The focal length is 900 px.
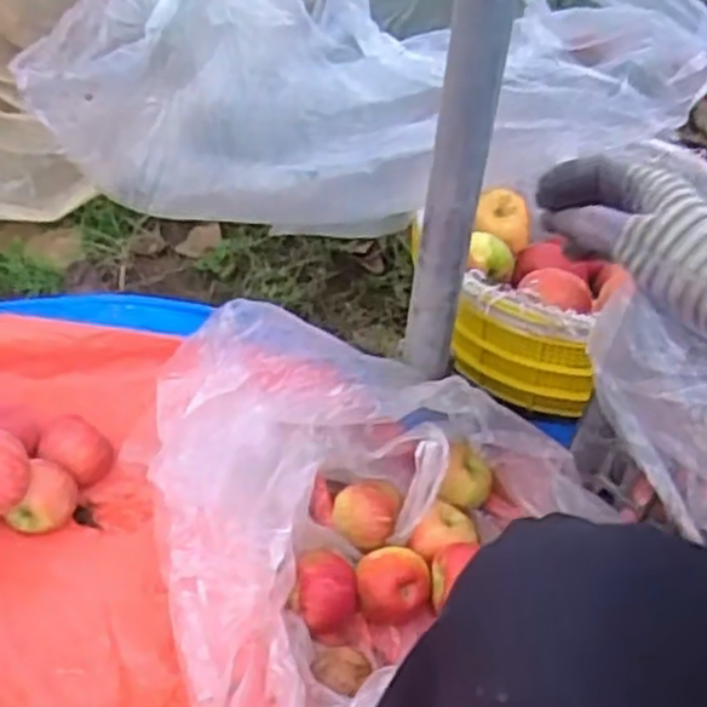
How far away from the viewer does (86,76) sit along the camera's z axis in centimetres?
86.8

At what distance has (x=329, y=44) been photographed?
91.3cm

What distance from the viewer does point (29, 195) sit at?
1067 mm

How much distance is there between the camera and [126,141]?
2.955 ft

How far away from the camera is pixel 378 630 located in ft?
2.658

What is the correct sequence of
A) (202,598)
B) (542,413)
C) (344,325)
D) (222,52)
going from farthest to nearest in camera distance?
(344,325) → (542,413) → (222,52) → (202,598)

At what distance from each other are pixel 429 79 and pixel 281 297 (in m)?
0.350

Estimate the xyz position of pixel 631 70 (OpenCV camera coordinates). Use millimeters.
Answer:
(224, -229, 726)

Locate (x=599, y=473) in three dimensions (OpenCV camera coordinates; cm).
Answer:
(23.0, 11.2, 84.2)

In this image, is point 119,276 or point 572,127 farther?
point 119,276

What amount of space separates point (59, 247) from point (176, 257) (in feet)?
0.452

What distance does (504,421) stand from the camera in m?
0.850

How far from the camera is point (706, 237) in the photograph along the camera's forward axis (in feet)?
1.713

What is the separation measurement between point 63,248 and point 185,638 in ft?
1.794

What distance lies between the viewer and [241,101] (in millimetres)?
899

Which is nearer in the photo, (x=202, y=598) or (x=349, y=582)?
(x=202, y=598)

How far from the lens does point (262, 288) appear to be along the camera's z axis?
3.531 feet

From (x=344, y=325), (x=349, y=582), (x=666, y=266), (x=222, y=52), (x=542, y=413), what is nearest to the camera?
(x=666, y=266)

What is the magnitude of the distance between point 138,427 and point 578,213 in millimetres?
578

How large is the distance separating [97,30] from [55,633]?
2.015 feet

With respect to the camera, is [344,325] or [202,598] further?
[344,325]

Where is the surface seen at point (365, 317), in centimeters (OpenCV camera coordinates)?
(1.4, -4.5, 113.1)

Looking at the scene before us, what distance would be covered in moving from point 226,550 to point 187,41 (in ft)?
1.573
